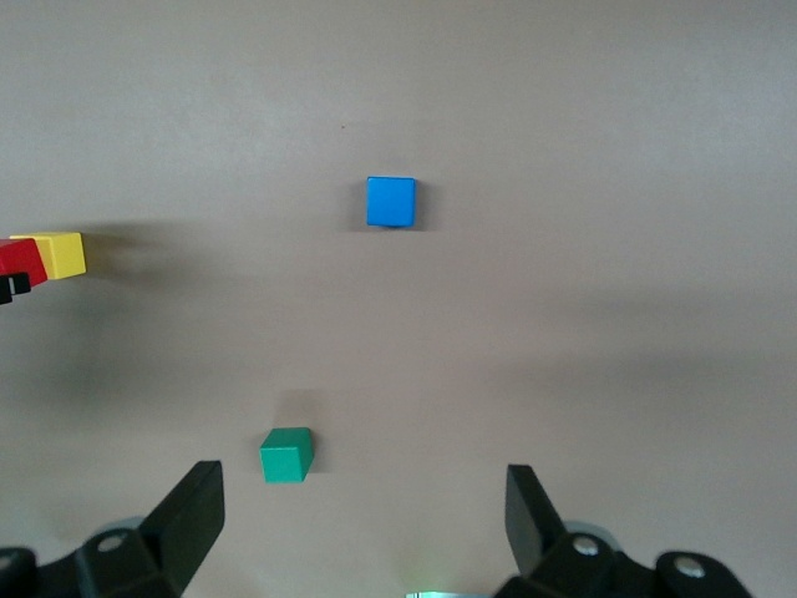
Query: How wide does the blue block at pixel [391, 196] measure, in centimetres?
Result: 4.9 cm.
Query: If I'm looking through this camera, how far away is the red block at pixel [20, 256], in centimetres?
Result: 49.6 cm.
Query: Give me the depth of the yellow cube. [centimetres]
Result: 54.4 cm.
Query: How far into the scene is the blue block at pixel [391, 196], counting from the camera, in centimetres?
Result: 50.1 cm.
